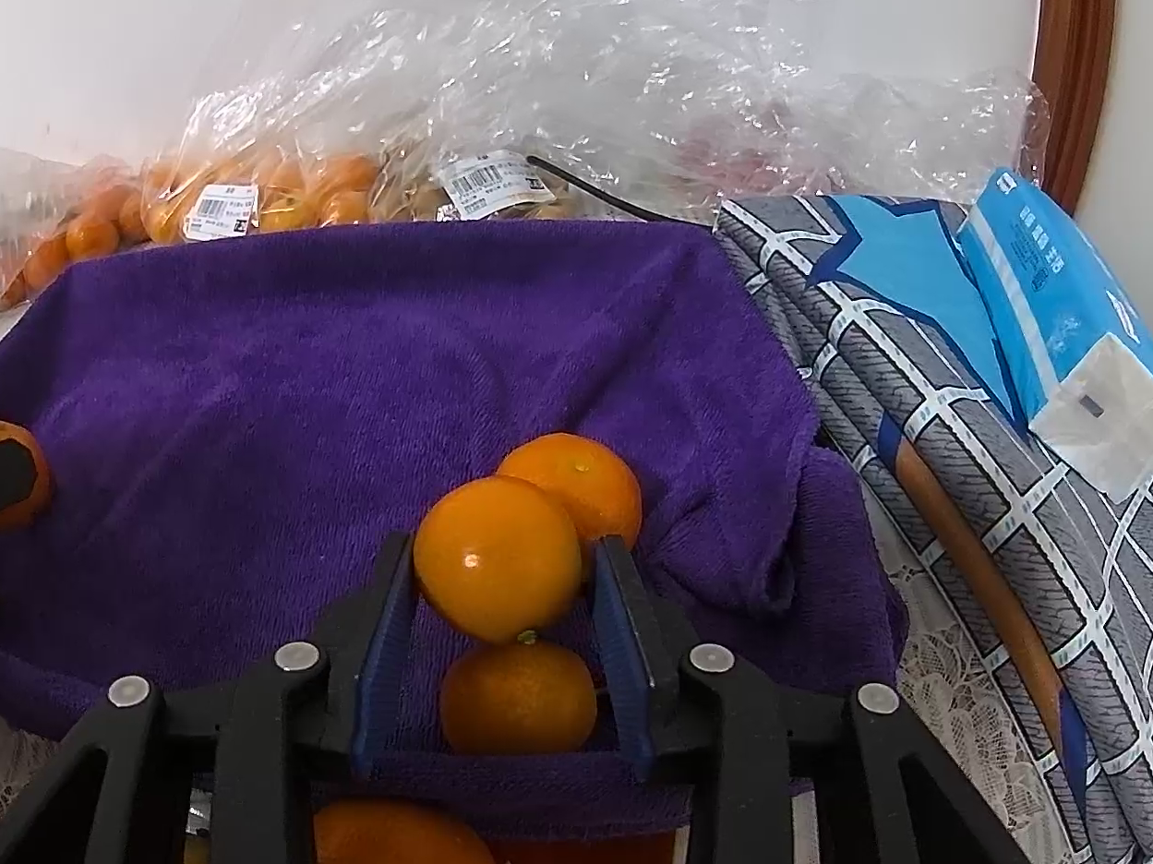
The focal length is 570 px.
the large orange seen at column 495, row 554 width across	1.2 inches
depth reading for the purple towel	7.8 inches
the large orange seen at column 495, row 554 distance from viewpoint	3.9 inches
